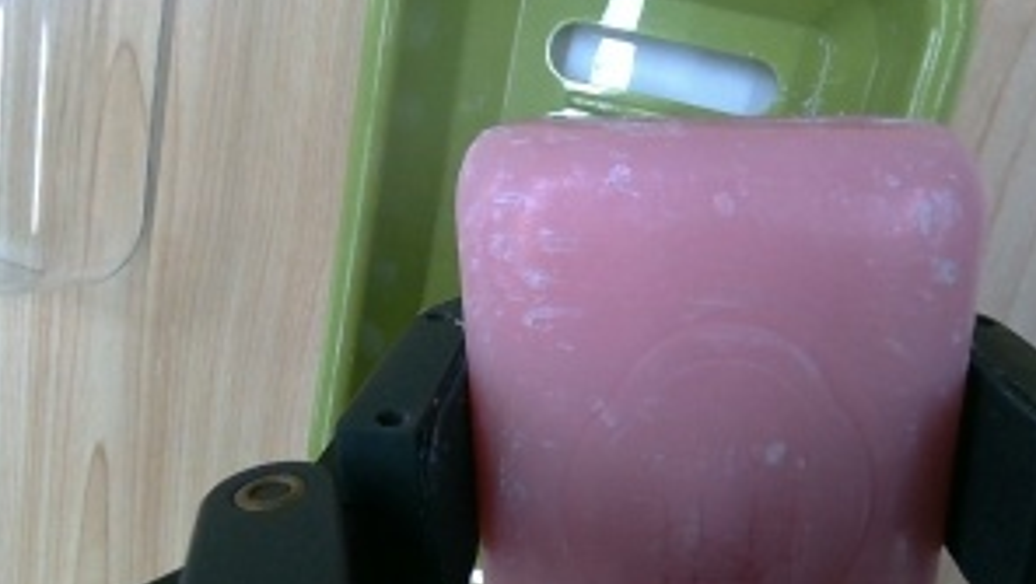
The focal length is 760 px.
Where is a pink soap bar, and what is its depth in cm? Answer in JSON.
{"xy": [719, 267], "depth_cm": 7.1}
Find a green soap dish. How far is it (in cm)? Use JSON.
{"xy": [537, 19], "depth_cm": 14.1}
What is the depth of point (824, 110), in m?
0.137
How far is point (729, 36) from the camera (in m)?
0.138
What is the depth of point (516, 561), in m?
0.082
